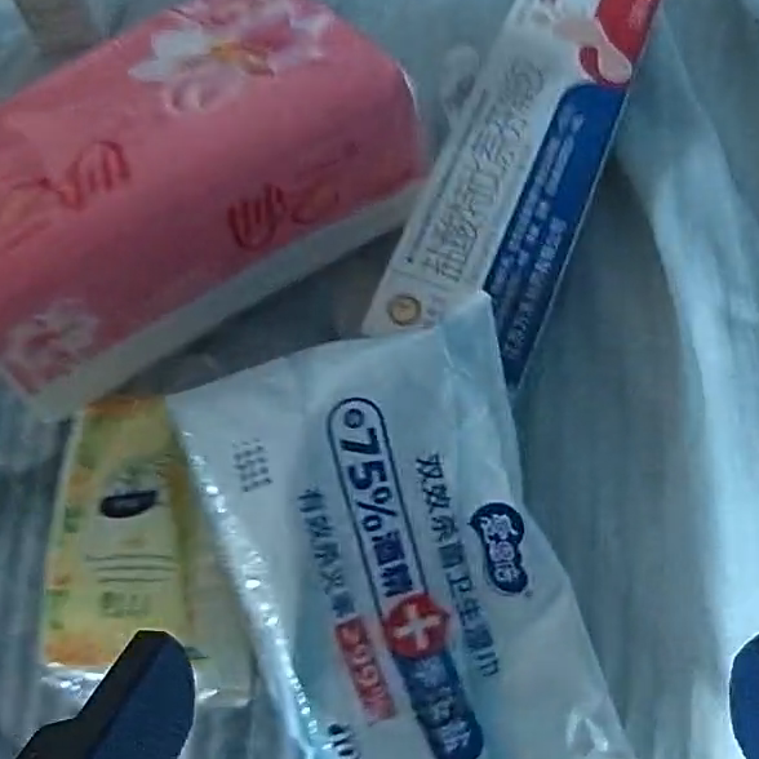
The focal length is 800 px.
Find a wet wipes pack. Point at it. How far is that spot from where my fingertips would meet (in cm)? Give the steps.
Where the fingertips would meet: pixel (474, 642), depth ≈ 12.9 cm
Wet wipes pack: pixel (427, 662), depth ≈ 13.7 cm
Ahead = object depth − fingertip depth = 13.7 − 12.9 = 0.8 cm
Right of the fingertips ≈ -0.8 cm
Down from the fingertips ≈ 0.6 cm
Straight-line distance = √(ahead² + right² + down²) = √(0.8² + (-0.8)² + 0.6²) = 1.3 cm
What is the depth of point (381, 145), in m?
0.17
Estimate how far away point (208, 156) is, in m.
0.15
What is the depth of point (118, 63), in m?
0.17
